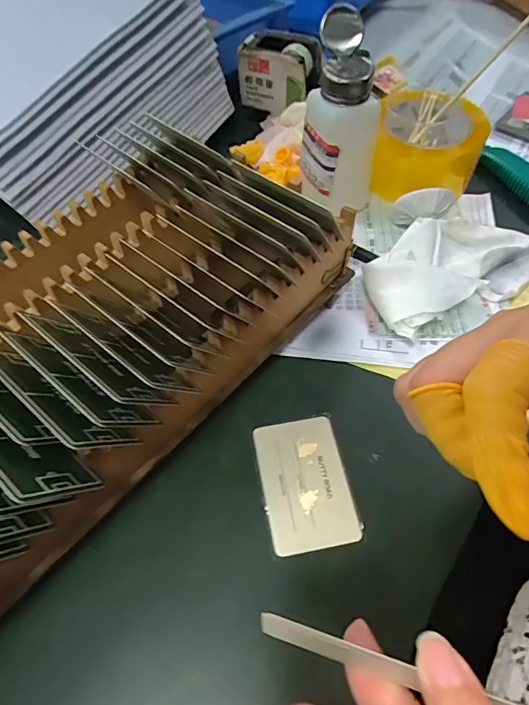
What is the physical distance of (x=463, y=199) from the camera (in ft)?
1.48

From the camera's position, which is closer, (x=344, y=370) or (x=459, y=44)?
(x=344, y=370)

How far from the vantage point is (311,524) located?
28.4cm

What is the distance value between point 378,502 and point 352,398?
0.248ft

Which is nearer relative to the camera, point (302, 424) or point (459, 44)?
point (302, 424)

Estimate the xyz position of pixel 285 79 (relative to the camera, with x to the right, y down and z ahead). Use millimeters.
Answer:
(21, -282, 473)

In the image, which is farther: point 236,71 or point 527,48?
point 527,48

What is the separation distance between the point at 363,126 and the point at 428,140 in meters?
0.12

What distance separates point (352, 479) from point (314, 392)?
68mm

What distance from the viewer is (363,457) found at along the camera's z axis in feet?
1.01

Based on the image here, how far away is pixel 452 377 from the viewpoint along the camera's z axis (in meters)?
0.17

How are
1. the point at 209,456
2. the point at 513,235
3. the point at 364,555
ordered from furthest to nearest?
the point at 513,235 > the point at 209,456 > the point at 364,555

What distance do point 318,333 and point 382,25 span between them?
0.52 m

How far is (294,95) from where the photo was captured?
1.562 ft

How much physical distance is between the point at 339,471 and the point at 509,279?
0.23 metres

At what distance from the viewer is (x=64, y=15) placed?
48.9cm

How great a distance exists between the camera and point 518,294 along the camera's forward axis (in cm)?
37.2

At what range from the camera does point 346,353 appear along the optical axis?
354 mm

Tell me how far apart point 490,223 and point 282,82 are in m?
0.26

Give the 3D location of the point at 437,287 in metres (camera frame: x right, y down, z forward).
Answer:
(0.135, -0.051, 0.356)

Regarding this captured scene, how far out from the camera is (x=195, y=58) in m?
0.45

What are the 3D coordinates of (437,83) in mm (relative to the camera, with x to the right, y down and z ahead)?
(203, -315, 537)

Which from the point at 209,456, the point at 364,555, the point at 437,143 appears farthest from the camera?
the point at 437,143
